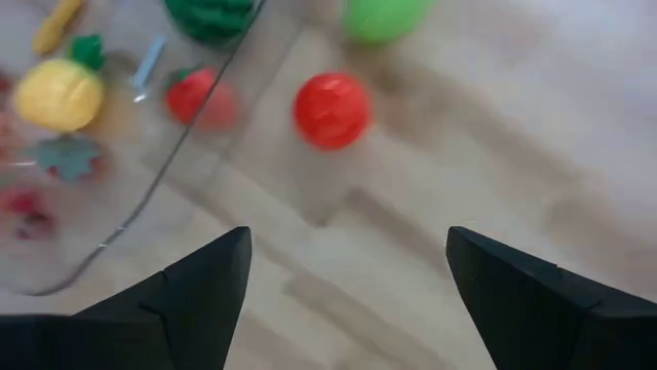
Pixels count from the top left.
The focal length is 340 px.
(1) What gripper opening do I need for the red ball located at [333, 109]?
1. 5.3 centimetres
2. 2.6 centimetres
Solution: 1. 5.3 centimetres
(2) Tell me how far into the scene the red ball located at [333, 109] sits, measured from the camera.
1. 5.0 centimetres
2. 8.1 centimetres
3. 21.9 centimetres
4. 13.3 centimetres
Solution: 3. 21.9 centimetres
